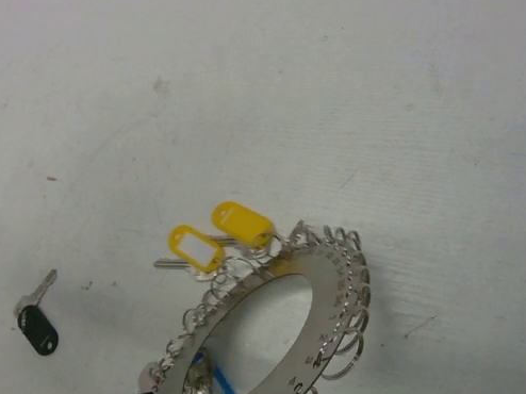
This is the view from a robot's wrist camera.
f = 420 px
For the yellow-tagged key at x=191, y=244, the width is 2 cm.
